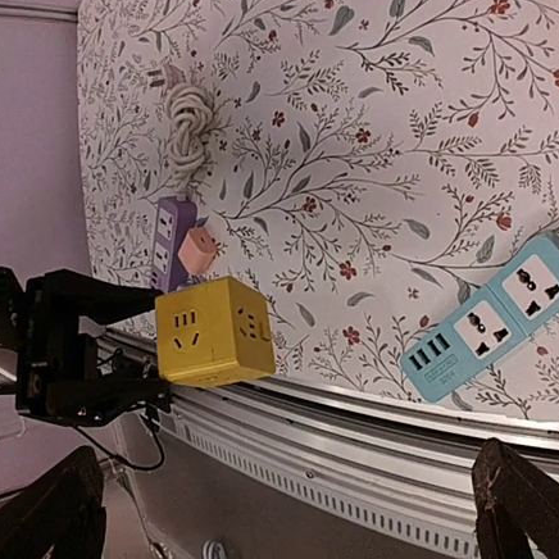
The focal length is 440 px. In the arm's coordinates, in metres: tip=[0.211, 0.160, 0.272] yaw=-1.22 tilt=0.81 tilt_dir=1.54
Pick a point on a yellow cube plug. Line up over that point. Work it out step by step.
Yellow cube plug: at (213, 322)
Where the gripper would land: (530, 284)
Gap right in the picture: about -0.147 m
Gap up in the picture: about -0.017 m
Picture right, in the arm's axes = (cos(yaw), sin(yaw)) = (cos(-1.22), sin(-1.22)) = (0.344, -0.939)
Picture up, in the arm's axes = (-sin(yaw), cos(yaw)) = (0.939, 0.344)
Move = gap right * picture right + gap up * picture up = -0.147 * (0.344, -0.939) + (-0.017) * (0.939, 0.344) = (-0.067, 0.132) m
Goal = tip + move = (0.211, 0.160) + (-0.067, 0.132) = (0.144, 0.292) m
Distance to move = sqrt((-0.067)^2 + 0.132^2) = 0.148 m
Lined up before the move (within 0.02 m)? 0.148 >= 0.02, so no
